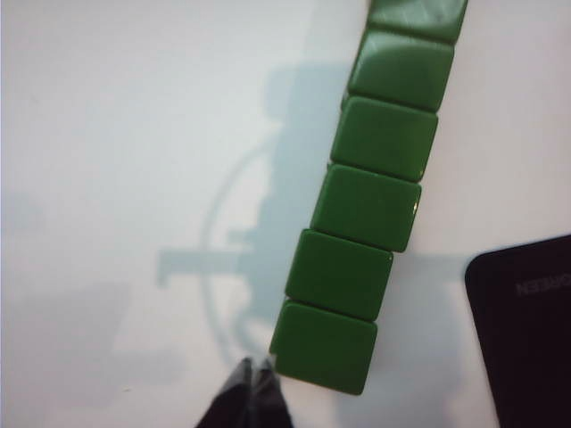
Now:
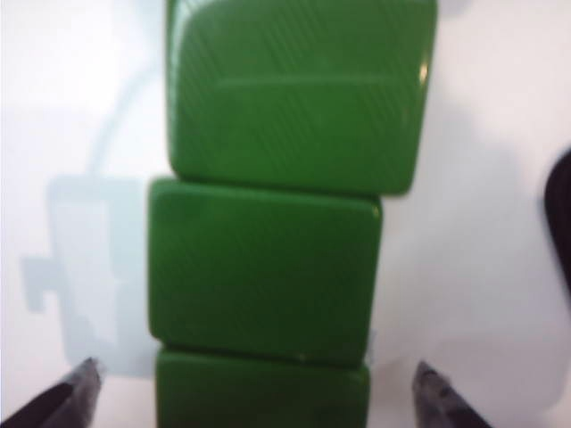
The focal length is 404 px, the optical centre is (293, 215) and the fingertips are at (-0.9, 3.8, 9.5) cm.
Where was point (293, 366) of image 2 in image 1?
[344, 316]
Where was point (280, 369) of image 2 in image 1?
[338, 317]
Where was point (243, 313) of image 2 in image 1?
[328, 289]
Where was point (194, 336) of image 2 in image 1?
[305, 296]
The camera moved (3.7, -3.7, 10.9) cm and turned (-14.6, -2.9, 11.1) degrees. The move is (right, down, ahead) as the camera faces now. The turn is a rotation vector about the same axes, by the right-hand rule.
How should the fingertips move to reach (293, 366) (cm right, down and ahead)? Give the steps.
Same point in image 1: (344, 316)
Lens distortion: small
Corrected for the turn = (344, 316) rotated by (14.6, 2.9, -11.1) degrees = (372, 199)
Shift in y = 199 - 366 = -167 px
Pixels from centre = 199 - 215 = -16 px
Depth = (focal length · move down - pixels from centre · move ahead) / shift = (404 · (-3.7) - (-16) · 10.9) / (-167) = (-1494.8 - (-174.4)) / (-167) = -1320.4 / (-167) = 7.9 cm
Right of the camera = (x - centre x) · depth / focal length = (293 - 293) · 7.9 / 404 = 0.0 cm
Down from the camera = (y - centre y) · depth / focal length = (366 - 215) · 7.9 / 404 = 3.0 cm
Offset = (right, down, depth) - fingertips = (0.0, 3.0, 7.9) - (-0.9, 3.8, 9.5) = (0.9, -0.8, -1.6) cm
If I closed now, would that point be between the fingertips? maybe
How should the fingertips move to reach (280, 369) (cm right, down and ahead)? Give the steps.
Same point in image 1: (338, 317)
Lens distortion: small
Corrected for the turn = (338, 317) rotated by (14.6, 2.9, -11.1) degrees = (366, 201)
Shift in y = 201 - 369 = -168 px
Pixels from centre = 201 - 215 = -14 px
Depth = (focal length · move down - pixels from centre · move ahead) / shift = (404 · (-3.7) - (-14) · 10.9) / (-168) = (-1494.8 - (-152.6)) / (-168) = -1342.2 / (-168) = 8.0 cm
Right of the camera = (x - centre x) · depth / focal length = (280 - 293) · 8.0 / 404 = -0.3 cm
Down from the camera = (y - centre y) · depth / focal length = (369 - 215) · 8.0 / 404 = 3.0 cm
Offset = (right, down, depth) - fingertips = (-0.3, 3.0, 8.0) - (-0.9, 3.8, 9.5) = (0.6, -0.8, -1.5) cm
If I closed now, would that point be between the fingertips? maybe
